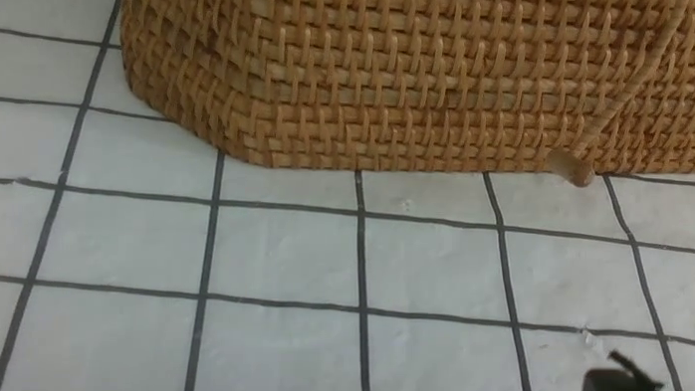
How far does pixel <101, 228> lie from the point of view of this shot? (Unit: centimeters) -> Roughly 29.1 centimeters from the viewpoint.
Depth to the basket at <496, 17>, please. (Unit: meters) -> 0.286 meters from the camera.
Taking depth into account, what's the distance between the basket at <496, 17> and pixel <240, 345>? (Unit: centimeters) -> Looks like 13.0 centimeters.
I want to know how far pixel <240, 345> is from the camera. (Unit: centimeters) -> Depth: 26.6 centimeters.
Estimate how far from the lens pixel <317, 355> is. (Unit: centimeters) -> Pixel <317, 355> sits about 26.8 centimeters away.
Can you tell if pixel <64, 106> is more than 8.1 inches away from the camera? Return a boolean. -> true
